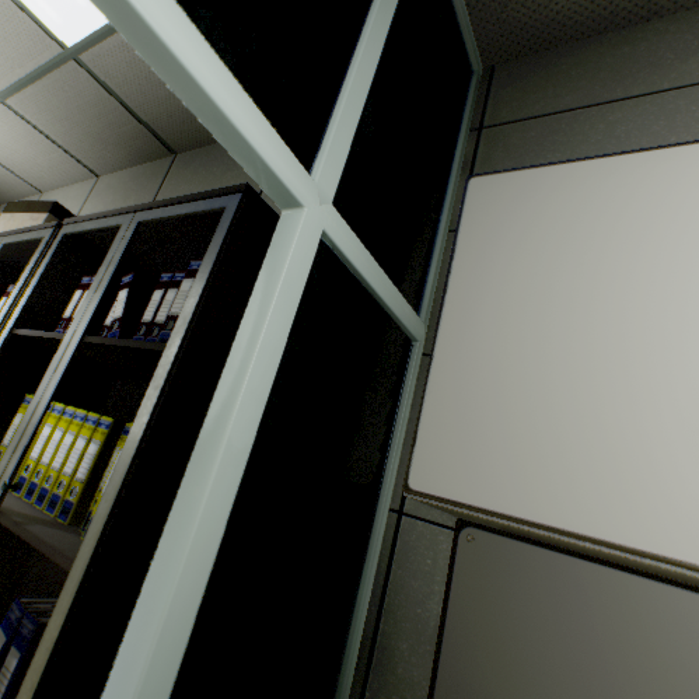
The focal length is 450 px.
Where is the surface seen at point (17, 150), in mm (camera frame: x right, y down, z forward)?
(-2726, -1635, 3379)

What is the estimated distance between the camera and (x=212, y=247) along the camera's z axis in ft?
4.04

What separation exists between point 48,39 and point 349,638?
3136mm

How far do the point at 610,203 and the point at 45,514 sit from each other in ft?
5.72

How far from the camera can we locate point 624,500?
0.76 m

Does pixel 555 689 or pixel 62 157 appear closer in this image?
pixel 555 689

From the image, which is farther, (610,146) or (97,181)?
(97,181)

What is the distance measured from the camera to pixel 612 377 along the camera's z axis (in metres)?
0.83

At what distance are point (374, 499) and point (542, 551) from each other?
0.43 m

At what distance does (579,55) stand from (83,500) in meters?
2.33

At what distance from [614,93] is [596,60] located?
195mm

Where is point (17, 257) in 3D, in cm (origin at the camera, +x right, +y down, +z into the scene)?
(-191, -54, 241)

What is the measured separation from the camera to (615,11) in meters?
1.59

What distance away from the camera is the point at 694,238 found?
2.82 feet

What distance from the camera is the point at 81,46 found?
226 cm

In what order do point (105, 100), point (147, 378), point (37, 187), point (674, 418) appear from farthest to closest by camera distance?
point (37, 187)
point (105, 100)
point (147, 378)
point (674, 418)

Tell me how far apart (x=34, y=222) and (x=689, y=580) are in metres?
2.99

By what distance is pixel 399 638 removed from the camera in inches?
47.9

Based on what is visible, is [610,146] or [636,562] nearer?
[636,562]

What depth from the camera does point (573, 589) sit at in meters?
1.09

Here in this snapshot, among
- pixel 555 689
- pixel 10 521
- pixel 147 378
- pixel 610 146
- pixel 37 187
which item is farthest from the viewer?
pixel 37 187

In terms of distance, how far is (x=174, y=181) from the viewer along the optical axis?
2.80m

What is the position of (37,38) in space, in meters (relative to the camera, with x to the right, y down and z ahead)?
(-1.74, -1.73, 2.25)
